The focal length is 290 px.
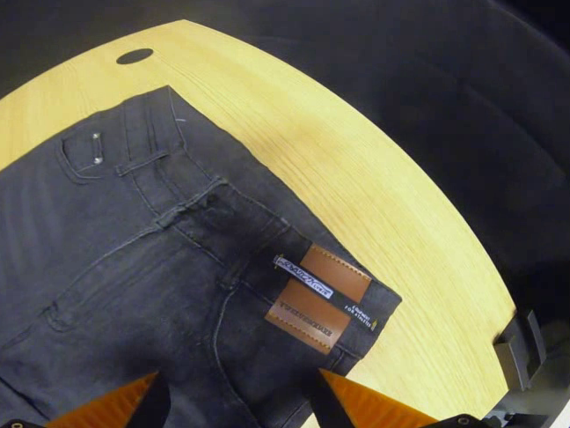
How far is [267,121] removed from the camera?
267mm

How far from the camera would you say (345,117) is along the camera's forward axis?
0.291 metres

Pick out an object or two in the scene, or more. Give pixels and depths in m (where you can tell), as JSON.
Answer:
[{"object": "wooden table", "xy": [371, 193], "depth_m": 0.241}, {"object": "dark box", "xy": [518, 345]}]

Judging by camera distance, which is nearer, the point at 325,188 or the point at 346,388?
the point at 346,388

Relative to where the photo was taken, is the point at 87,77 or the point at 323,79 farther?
the point at 323,79

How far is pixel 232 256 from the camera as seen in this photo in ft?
0.557

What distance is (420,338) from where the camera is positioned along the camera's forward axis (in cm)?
18.1

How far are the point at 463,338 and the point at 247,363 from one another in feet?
0.617

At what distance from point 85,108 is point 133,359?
318 mm

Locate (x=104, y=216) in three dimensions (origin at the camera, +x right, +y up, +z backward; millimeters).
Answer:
(-132, 3, -178)

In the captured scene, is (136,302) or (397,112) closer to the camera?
(136,302)

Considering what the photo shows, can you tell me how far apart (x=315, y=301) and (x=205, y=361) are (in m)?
0.077

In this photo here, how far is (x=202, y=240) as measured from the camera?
17.4 centimetres

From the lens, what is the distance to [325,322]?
0.507 feet

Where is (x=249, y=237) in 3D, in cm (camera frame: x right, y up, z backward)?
(-2.3, -1.7, -17.9)

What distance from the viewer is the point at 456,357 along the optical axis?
0.585 ft

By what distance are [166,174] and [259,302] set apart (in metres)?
0.132

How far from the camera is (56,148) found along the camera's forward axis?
212mm
